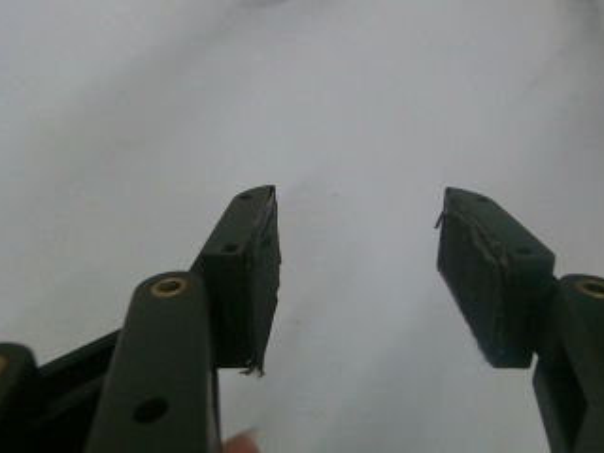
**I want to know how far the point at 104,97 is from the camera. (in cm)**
The depth is 19.5 centimeters.

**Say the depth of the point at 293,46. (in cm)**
22.1 centimeters, roughly.

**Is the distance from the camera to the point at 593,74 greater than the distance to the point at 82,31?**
yes

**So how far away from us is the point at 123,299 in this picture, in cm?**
It's 16.3 centimeters away.

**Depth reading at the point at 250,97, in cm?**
Its depth is about 20.5 centimeters.

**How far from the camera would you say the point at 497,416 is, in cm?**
I'd say 16.2 centimeters.

